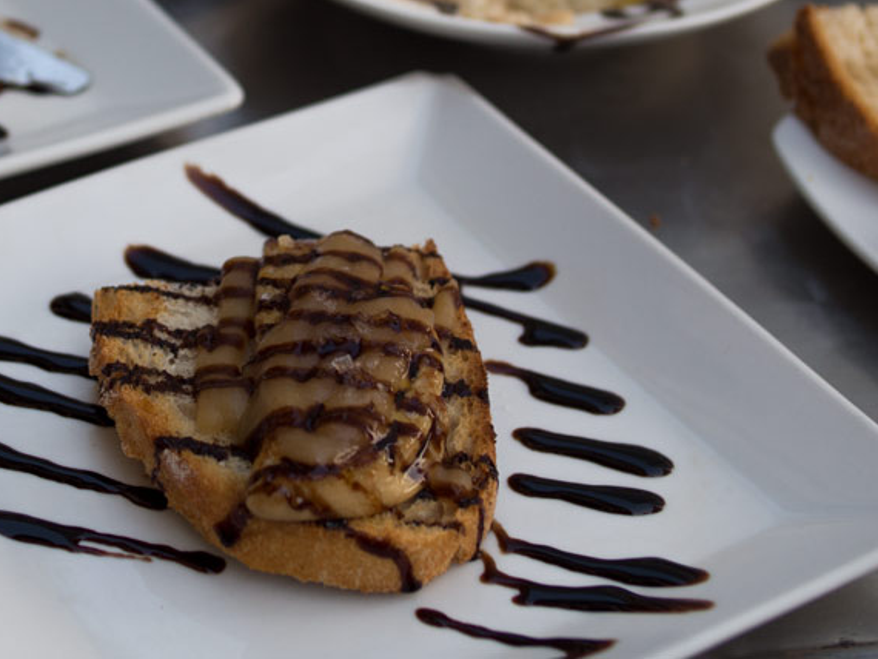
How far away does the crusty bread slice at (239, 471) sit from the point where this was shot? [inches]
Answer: 16.2
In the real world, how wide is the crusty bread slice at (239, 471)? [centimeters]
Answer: 7.7
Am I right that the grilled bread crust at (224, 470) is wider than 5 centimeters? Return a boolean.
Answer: True
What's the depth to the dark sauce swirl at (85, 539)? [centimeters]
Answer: 41.6
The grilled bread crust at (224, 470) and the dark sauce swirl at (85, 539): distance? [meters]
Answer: 0.035
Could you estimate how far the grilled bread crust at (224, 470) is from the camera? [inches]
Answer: 16.2
